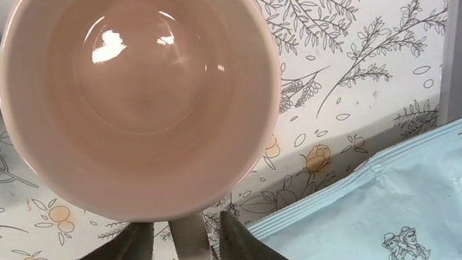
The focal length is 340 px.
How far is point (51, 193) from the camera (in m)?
0.206
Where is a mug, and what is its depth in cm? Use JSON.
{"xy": [137, 76], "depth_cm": 16.3}
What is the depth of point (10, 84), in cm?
10.0
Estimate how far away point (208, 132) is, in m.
0.145
